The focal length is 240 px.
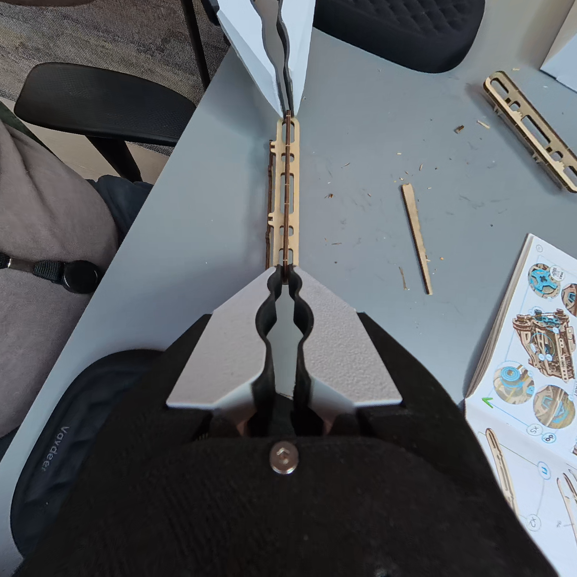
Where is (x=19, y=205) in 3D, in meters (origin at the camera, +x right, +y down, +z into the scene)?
(-0.224, -0.069, 0.202)

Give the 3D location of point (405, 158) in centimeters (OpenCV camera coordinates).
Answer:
(10.4, -11.6, 21.5)

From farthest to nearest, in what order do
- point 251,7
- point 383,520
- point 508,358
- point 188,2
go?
point 188,2, point 508,358, point 251,7, point 383,520

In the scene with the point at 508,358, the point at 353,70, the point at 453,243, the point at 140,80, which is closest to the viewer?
the point at 508,358

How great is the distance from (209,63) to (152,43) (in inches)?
10.69

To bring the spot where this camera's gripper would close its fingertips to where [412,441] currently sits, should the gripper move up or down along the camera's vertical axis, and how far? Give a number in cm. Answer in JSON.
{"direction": "down", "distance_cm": 4.9}

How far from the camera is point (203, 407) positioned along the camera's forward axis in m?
0.064

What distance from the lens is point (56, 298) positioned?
216 mm

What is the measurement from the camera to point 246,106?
0.213 meters

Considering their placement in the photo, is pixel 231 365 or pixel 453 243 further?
pixel 453 243

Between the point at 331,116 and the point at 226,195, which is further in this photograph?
the point at 331,116

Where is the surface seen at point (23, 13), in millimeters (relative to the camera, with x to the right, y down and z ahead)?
(-1149, -1191, 1050)

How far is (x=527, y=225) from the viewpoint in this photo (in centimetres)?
21.1

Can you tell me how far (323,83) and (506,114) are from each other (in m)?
0.167

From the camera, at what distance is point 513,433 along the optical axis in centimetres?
17.3

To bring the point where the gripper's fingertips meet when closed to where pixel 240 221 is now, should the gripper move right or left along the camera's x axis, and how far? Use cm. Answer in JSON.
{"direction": "left", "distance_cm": 3.7}

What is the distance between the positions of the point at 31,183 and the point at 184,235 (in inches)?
6.25

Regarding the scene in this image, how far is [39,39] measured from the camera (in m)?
1.035

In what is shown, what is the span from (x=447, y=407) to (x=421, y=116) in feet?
0.860

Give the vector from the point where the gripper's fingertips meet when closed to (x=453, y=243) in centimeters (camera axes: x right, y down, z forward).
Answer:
(13.9, -2.4, 4.9)

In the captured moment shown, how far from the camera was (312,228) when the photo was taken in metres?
0.196

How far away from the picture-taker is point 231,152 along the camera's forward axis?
0.668 feet

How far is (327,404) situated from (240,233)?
0.152 metres

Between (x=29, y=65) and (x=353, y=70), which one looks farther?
(x=29, y=65)

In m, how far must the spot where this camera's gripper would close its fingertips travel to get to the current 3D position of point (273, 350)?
0.063

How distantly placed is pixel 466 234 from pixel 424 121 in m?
0.113

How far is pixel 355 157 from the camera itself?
0.211 metres
